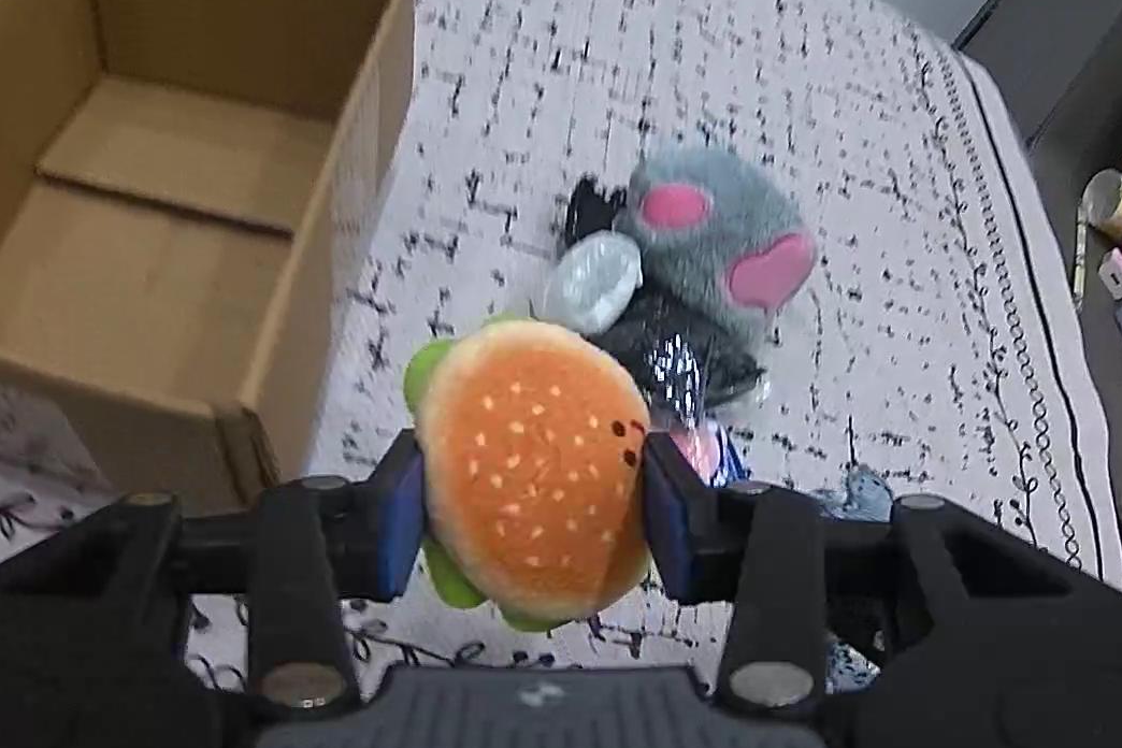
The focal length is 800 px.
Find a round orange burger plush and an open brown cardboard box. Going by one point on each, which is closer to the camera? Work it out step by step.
Round orange burger plush: pixel (534, 473), depth: about 13.4 cm
Open brown cardboard box: pixel (13, 48), depth: about 25.1 cm
Depths: 13.4 < 25.1
Closer: round orange burger plush
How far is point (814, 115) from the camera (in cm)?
51.8
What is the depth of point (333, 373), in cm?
28.4
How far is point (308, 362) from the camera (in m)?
0.226
